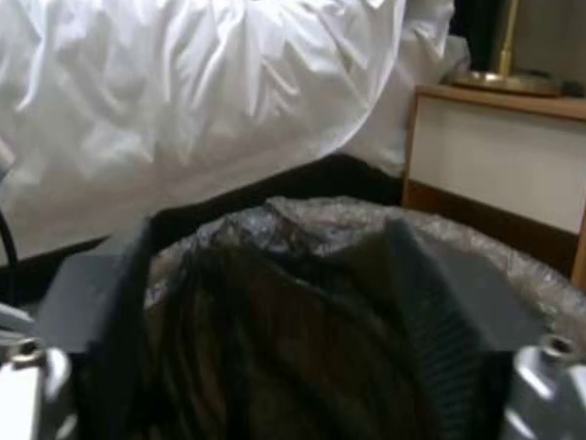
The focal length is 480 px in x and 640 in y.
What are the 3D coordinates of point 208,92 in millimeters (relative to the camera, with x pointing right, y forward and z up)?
(-133, 726, 148)

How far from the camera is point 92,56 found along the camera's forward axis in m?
0.619

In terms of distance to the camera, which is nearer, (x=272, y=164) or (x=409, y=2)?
(x=272, y=164)

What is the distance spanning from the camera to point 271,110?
0.811 m

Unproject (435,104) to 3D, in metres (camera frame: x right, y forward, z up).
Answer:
(0.313, 1.129, 0.195)

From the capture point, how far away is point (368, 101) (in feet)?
3.037

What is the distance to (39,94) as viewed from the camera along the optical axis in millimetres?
573

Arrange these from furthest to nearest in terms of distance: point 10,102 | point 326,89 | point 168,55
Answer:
point 326,89 > point 168,55 > point 10,102

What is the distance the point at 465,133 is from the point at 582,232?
0.856ft

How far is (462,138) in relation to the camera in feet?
3.587

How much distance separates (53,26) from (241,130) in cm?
30.7

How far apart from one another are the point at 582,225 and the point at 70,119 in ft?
2.970

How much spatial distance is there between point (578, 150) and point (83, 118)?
2.798ft

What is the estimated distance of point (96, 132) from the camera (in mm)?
626

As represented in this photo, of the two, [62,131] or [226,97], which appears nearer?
[62,131]

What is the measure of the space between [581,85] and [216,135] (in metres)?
0.934

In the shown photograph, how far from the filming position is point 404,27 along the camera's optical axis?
1.139m

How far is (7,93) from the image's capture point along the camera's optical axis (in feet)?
1.791

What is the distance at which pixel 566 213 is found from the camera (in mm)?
964

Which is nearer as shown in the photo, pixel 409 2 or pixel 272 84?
pixel 272 84

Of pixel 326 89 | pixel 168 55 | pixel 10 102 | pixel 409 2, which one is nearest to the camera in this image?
pixel 10 102

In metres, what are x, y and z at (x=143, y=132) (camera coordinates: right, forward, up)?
(-0.218, 0.665, 0.095)

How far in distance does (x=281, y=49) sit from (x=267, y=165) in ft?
0.494
